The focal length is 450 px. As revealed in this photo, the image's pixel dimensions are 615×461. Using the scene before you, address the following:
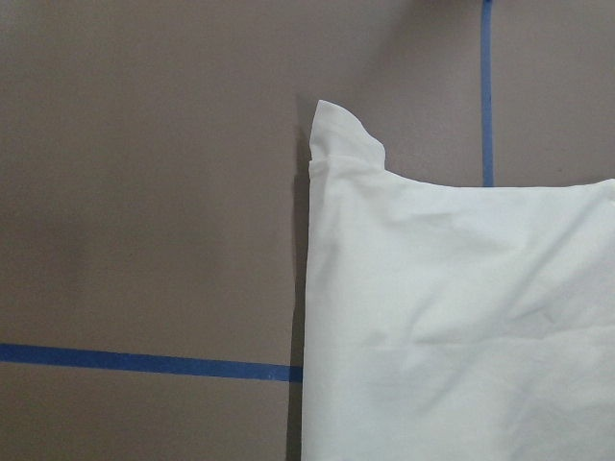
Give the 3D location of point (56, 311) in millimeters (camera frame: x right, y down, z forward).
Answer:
(-149, 47, 264)

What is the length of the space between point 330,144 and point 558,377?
0.24 metres

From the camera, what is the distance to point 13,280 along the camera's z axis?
0.26 metres

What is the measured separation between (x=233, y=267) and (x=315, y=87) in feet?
0.50

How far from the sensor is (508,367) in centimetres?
32.4

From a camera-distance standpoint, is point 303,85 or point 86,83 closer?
point 86,83

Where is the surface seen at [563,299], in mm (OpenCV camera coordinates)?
(201, 52, 351)

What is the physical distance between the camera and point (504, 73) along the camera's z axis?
1.300ft

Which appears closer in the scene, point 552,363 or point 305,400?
point 305,400

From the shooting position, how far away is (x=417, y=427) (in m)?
0.30

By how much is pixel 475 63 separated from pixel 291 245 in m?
0.24

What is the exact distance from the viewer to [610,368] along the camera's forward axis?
34.8cm

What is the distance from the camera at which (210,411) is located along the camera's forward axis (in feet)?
0.89

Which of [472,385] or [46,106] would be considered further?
[472,385]

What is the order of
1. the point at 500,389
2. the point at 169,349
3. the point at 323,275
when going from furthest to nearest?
1. the point at 500,389
2. the point at 323,275
3. the point at 169,349

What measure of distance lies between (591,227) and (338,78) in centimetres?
24.2

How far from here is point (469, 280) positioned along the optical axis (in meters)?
0.33

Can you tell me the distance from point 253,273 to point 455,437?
6.97 inches

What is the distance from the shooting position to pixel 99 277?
0.900ft

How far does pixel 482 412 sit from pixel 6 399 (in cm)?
29.9

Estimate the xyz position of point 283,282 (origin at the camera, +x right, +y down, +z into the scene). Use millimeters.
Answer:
(-16, 34, 302)

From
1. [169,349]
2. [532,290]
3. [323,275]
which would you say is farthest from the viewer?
[532,290]

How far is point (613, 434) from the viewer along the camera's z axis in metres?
0.34
